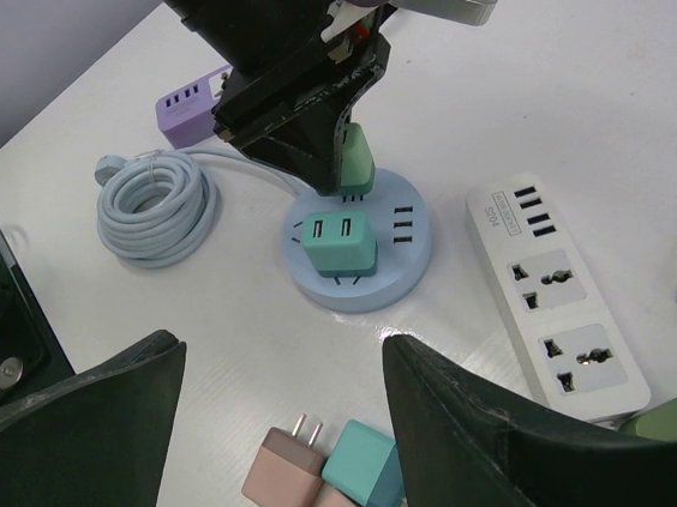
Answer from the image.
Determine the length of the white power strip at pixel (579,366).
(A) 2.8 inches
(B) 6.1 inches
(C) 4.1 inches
B
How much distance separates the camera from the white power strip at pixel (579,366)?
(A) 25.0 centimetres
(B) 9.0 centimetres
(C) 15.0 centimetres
A
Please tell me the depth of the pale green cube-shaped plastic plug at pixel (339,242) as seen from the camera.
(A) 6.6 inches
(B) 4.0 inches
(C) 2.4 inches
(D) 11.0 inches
D
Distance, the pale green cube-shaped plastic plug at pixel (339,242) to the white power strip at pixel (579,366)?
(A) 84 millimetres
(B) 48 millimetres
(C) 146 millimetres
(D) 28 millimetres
C
